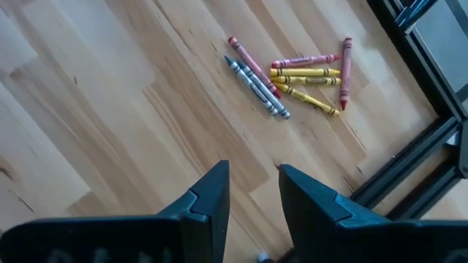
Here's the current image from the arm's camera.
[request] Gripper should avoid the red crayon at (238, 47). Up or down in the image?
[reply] down
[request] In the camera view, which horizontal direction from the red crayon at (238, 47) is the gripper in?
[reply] right
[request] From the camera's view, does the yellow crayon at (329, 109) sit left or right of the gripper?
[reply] right
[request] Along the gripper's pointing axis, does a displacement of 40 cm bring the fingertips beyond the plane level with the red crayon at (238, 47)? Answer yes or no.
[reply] Yes.
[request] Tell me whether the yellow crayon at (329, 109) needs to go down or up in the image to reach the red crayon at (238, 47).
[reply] up
